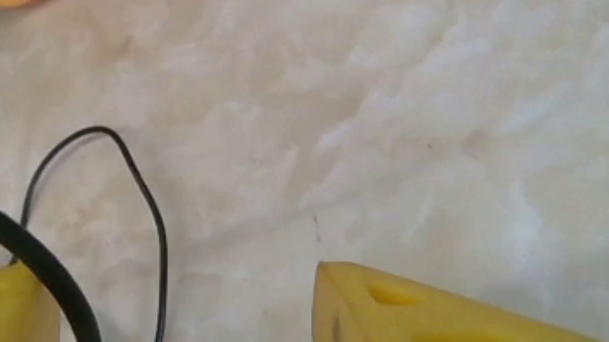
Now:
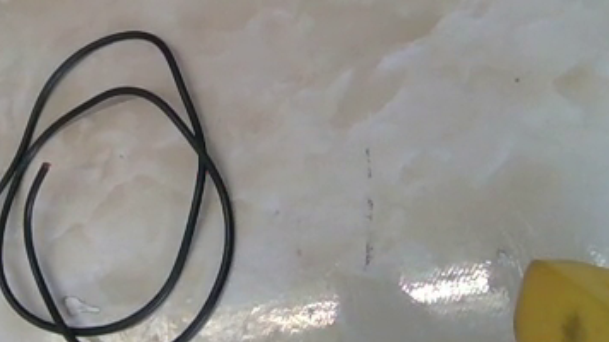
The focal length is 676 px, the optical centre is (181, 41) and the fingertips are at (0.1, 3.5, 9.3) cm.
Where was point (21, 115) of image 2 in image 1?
[15, 215]
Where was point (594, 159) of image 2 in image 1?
[497, 206]
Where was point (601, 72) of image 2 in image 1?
[495, 133]
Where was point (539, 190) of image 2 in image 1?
[457, 237]
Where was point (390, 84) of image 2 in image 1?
[329, 158]
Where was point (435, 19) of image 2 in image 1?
[360, 100]
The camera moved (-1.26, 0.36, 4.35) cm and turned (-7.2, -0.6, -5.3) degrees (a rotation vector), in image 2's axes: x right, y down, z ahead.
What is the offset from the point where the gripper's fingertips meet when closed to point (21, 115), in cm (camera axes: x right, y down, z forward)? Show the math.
In image 1: (15, 215)
Lens distortion: small
With the camera's turn undone = (15, 215) rotated by (7.2, 0.6, 5.3) degrees = (15, 111)
Disparity in x = 15 - 21 = -6 px, too small to triangulate
Depth ≈ 29.7 cm
Right of the camera = (x - centre x) · depth / focal length = (21 - 181) · 29.7 / 676 = -7.0 cm
Down from the camera = (y - centre y) · depth / focal length = (115 - 41) · 29.7 / 676 = 3.3 cm
Offset = (right, down, depth) - fingertips = (-7.0, 3.3, 29.7) - (0.1, 3.5, 9.3) = (-7.1, -0.2, 20.4) cm
Would the fingertips close on that exact spot? no
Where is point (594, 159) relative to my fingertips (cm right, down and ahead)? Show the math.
In image 1: (497, 206)
Lens distortion: small
With the camera's turn undone = (497, 206) rotated by (7.2, 0.6, 5.3) degrees = (485, 147)
Disparity in x = 485 - 594 = -109 px
Pixels from centre = 485 - 181 = 304 px
Depth = (focal length · move right - pixels from centre · move ahead) / disparity = (676 · (-1.26) - 304 · 4.35) / (-109) = (-851.76 - 1322.4) / (-109) = -2174.16 / (-109) = 19.9 cm
Right of the camera = (x - centre x) · depth / focal length = (594 - 181) · 19.9 / 676 = 12.2 cm
Down from the camera = (y - centre y) · depth / focal length = (159 - 41) · 19.9 / 676 = 3.5 cm
Offset = (right, down, depth) - fingertips = (12.2, 3.5, 19.9) - (0.1, 3.5, 9.3) = (12.1, 0.0, 10.6) cm
Would the fingertips close on that exact spot? no
